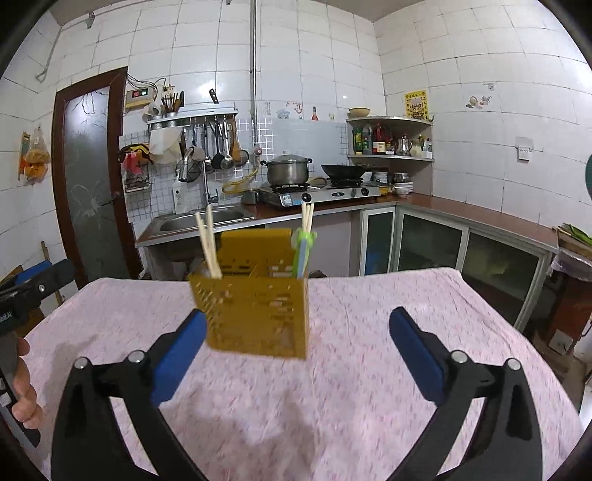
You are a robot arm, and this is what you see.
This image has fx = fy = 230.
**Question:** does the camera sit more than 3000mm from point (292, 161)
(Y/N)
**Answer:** N

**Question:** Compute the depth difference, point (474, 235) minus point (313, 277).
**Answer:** -410mm

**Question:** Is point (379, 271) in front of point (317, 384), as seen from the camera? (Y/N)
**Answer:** N

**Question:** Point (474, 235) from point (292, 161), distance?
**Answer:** 1092mm

